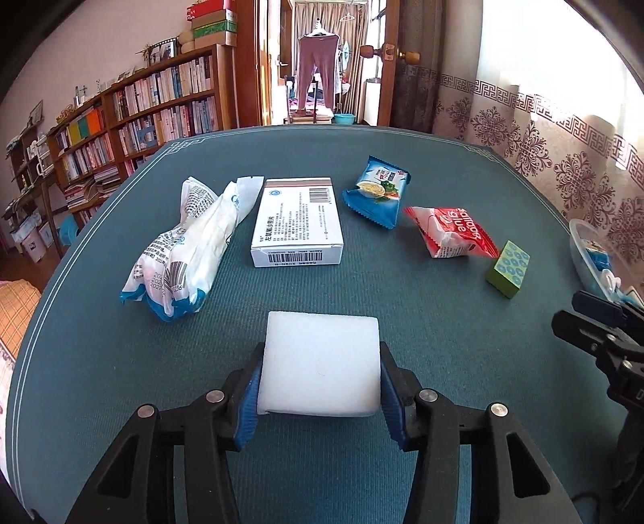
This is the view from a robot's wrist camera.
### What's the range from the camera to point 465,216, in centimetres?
roughly 19 centimetres

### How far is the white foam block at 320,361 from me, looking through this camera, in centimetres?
roughly 10 centimetres

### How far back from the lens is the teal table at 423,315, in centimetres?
roughly 15 centimetres

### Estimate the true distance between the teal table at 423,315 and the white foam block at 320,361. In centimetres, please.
roughly 9 centimetres

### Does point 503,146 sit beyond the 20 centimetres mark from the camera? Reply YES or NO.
YES

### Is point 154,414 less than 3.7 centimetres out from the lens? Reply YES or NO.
NO

